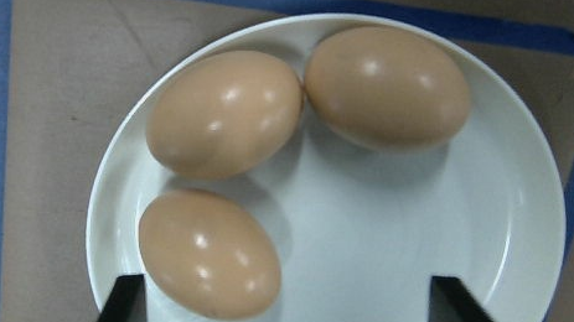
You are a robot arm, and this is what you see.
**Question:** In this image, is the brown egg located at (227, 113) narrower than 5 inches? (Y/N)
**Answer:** Y

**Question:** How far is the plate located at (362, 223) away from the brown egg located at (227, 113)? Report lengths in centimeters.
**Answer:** Approximately 8.3 centimeters

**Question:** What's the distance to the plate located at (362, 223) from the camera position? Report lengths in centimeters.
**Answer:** Approximately 23.3 centimeters

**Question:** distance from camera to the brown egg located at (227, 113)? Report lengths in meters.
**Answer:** Approximately 0.190 meters

